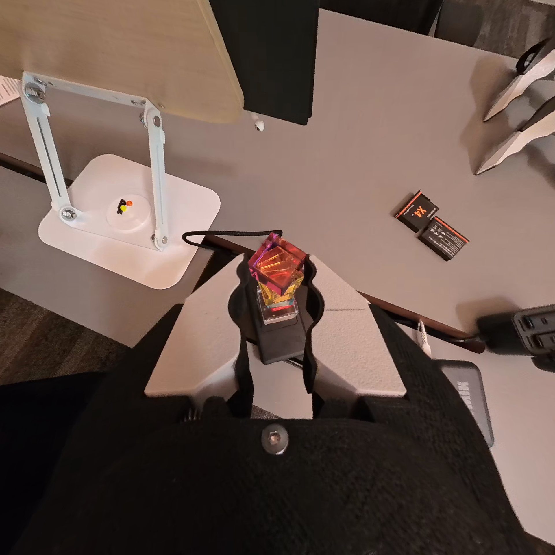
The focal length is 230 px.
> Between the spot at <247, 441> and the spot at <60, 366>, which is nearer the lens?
The spot at <247, 441>
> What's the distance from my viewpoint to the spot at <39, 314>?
Approx. 98.7 centimeters
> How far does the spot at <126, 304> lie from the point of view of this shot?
Approx. 30.5 centimeters
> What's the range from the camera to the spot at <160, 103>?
Approx. 23.2 centimeters
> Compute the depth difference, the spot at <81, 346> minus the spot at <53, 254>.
Approx. 62.8 centimeters
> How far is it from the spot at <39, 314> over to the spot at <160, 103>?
Approx. 121.5 centimeters
